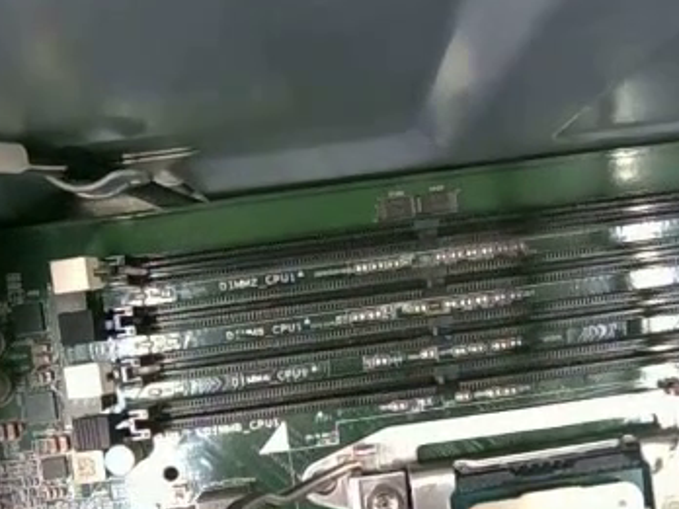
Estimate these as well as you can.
Depth to point column 24, row 476, please. I need it in centimeters. Format: JSON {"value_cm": 16.6}
Point column 258, row 209 — depth in centimeters? Format: JSON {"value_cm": 16.8}
Report the depth value at point column 32, row 435. I need it in centimeters. Format: JSON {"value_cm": 16.7}
Estimate the camera's range to point column 471, row 133. I need it in centimeters. Format: JSON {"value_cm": 15.0}
Guess how far point column 568, row 8 is from the lens. I need it in centimeters. Format: JSON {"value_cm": 9.0}
What's the camera's distance to point column 436, row 258 in centimeters? Format: JSON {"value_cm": 16.6}
Determine whether point column 239, row 410 is located at a distance greater than 7 centimeters from the camera. Format: JSON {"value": true}
